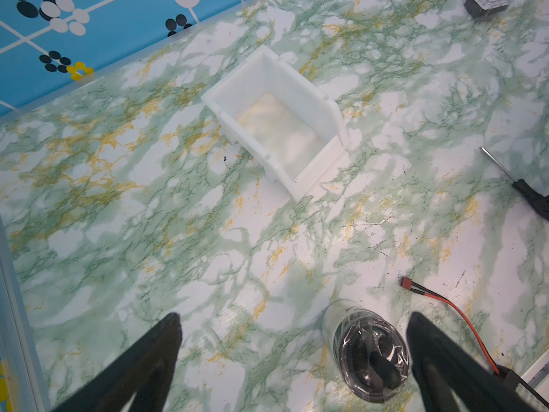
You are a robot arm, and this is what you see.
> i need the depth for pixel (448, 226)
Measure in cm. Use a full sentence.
In this image, the depth of pixel (448, 226) is roughly 32.9 centimeters.
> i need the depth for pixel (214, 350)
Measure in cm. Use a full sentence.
In this image, the depth of pixel (214, 350) is roughly 32.0 centimeters.
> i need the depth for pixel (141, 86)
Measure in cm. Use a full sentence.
In this image, the depth of pixel (141, 86) is roughly 41.6 centimeters.
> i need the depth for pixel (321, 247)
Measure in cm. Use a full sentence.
In this image, the depth of pixel (321, 247) is roughly 33.7 centimeters.
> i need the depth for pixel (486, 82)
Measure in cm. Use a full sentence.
In this image, the depth of pixel (486, 82) is roughly 37.9 centimeters.
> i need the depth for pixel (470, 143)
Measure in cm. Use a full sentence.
In this image, the depth of pixel (470, 143) is roughly 35.4 centimeters.
